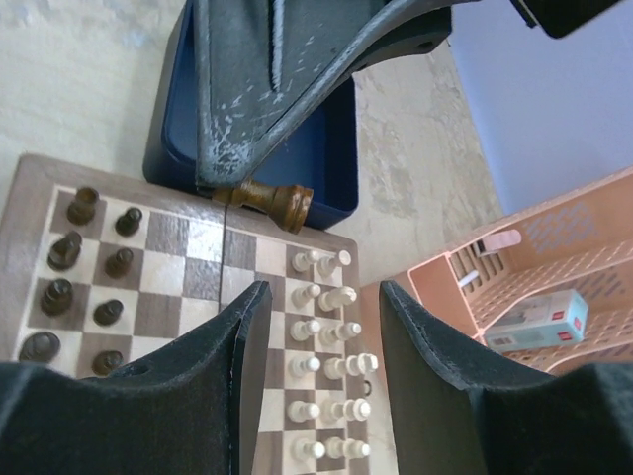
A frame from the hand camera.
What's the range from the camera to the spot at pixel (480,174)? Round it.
0.68 m
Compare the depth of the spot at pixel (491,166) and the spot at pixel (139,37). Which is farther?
The spot at pixel (491,166)
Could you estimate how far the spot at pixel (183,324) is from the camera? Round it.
0.31 m
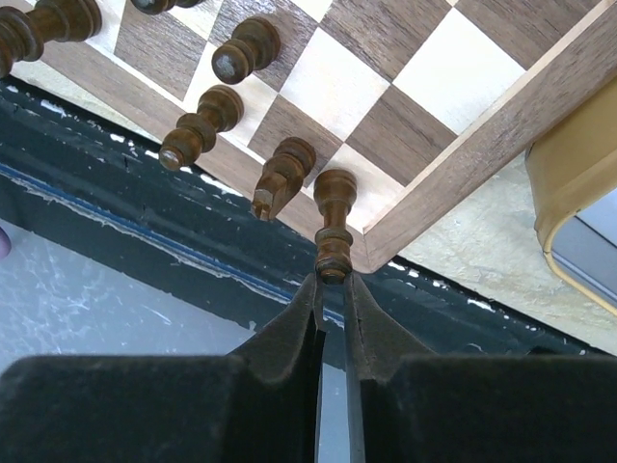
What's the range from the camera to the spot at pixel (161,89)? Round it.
0.17 m
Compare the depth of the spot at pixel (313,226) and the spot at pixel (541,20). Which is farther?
The spot at pixel (313,226)
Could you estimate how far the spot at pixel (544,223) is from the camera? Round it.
0.13 m
